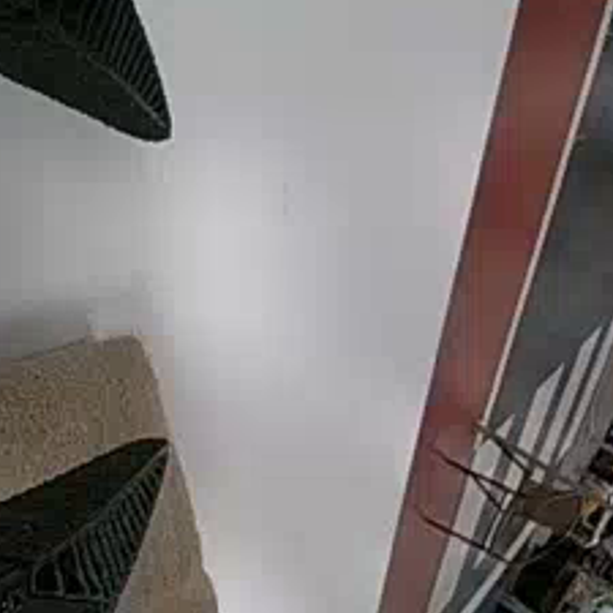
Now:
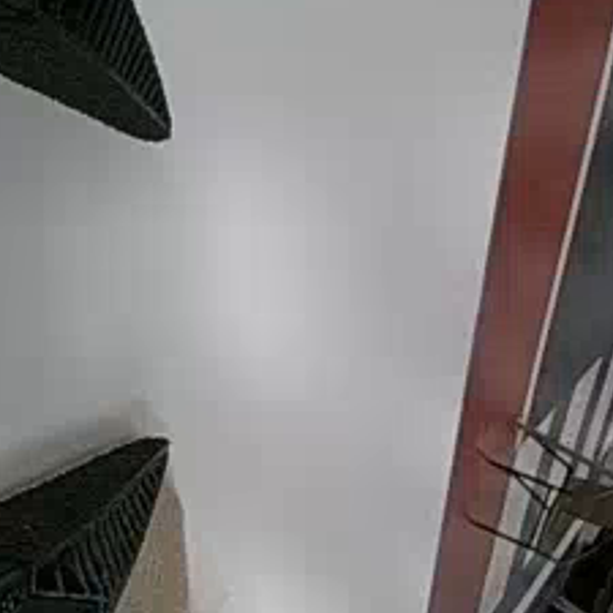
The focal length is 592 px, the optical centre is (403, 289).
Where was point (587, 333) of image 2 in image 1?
[551, 340]
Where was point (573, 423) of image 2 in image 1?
[532, 428]
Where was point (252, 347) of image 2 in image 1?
[222, 384]
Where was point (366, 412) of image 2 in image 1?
[327, 437]
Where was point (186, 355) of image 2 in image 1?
[160, 394]
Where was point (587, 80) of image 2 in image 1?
[566, 95]
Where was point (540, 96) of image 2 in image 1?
[519, 108]
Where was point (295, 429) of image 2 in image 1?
[258, 455]
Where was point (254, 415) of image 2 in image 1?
[221, 445]
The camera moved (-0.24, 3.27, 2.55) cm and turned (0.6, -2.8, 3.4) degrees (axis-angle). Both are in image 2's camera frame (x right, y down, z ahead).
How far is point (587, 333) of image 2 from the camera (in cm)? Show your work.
Same point in image 1: (551, 340)
Lens distortion: small
With the camera's turn undone = (551, 340) rotated by (-0.6, 2.8, -3.4) degrees = (585, 337)
Shift in y = 337 − 333 = 4 px, too small to triangulate
Depth ≈ 421.5 cm
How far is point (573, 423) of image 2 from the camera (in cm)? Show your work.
Same point in image 1: (532, 428)
Lens distortion: small
With the camera's turn undone = (532, 428) rotated by (-0.6, 2.8, -3.4) degrees = (571, 427)
Shift in y = 427 − 423 = 4 px, too small to triangulate
Depth ≈ 474.4 cm
